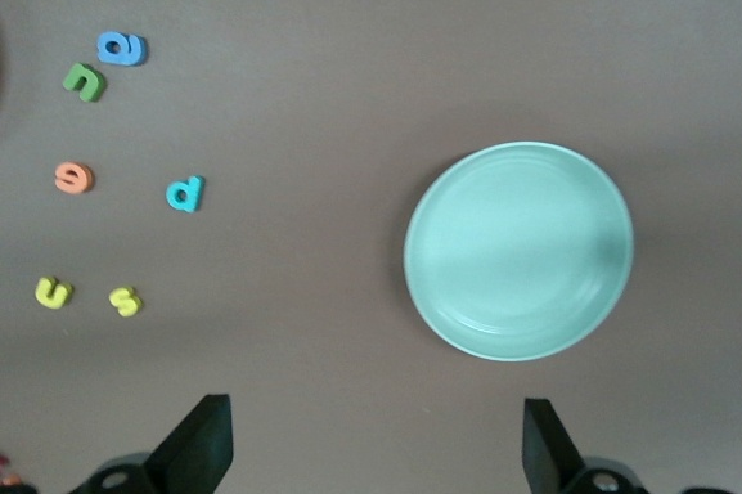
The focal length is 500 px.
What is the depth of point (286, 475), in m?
0.506
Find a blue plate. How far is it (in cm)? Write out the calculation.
Location: (518, 251)
Opposite edges: (404, 251), (632, 251)
Span in pixels = 632 - 404 = 228 px
Actual span ~ 19.9 cm
Depth = focal length * actual span / span in pixels = 500 * 19.9 / 228 = 43.6 cm
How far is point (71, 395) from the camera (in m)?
0.472
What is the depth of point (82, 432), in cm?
48.3
